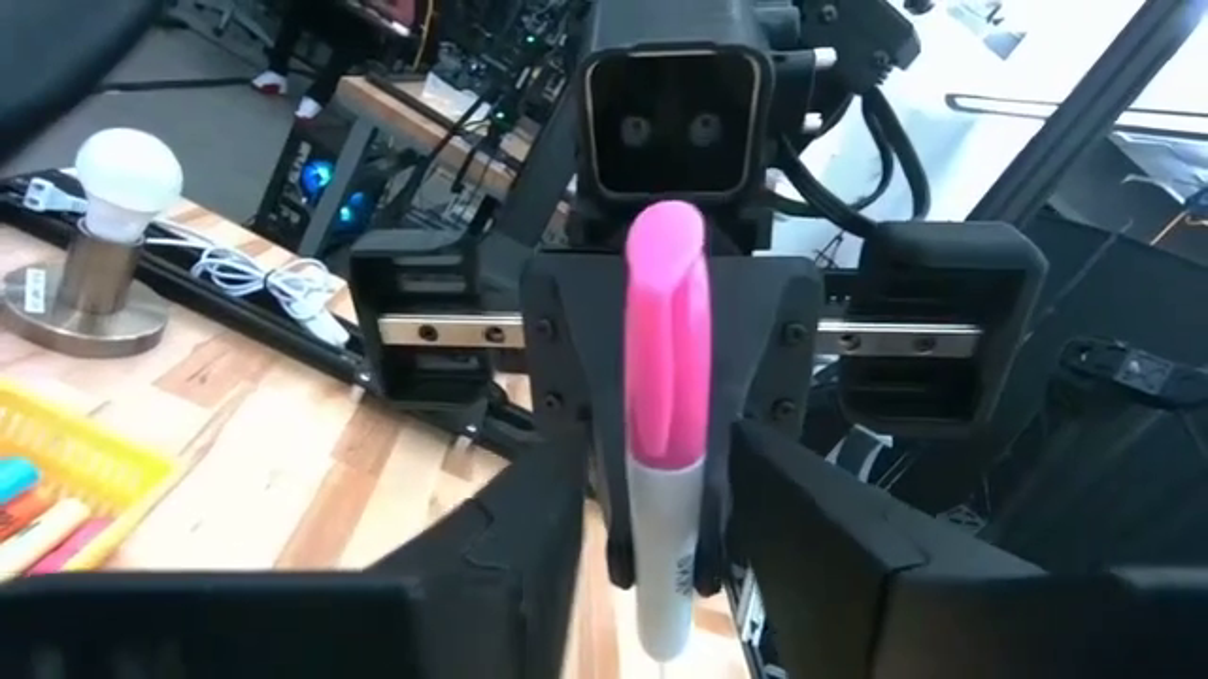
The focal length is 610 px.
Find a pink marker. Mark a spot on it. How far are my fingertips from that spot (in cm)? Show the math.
Where the fingertips would meet: pixel (664, 452), depth ~ 11.0 cm
Pink marker: pixel (669, 304), depth ~ 8.2 cm
Ahead = object depth - fingertip depth = 8.2 - 11.0 = -2.8 cm
Right of the fingertips ~ -0.2 cm
Down from the fingertips ~ -2.4 cm
Straight-line distance = sqrt(ahead**2 + right**2 + down**2) = sqrt((-2.8)**2 + (-0.2)**2 + (-2.4)**2) = 3.7 cm
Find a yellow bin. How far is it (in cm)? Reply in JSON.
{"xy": [106, 472], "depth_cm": 32.4}
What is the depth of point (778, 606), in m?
0.086
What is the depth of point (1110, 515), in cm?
58.5
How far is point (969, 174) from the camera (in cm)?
366.2
